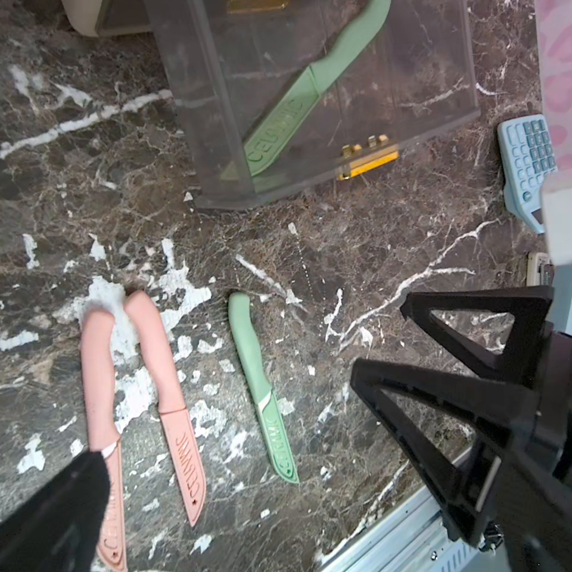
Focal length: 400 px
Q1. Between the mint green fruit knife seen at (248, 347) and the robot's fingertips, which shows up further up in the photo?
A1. The mint green fruit knife seen at (248, 347)

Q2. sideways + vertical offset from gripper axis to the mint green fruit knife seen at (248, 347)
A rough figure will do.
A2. Left: 4 centimeters and down: 12 centimeters

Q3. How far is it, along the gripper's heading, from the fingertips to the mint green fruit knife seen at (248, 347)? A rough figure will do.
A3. 19 centimeters

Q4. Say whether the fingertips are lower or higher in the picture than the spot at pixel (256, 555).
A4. Higher

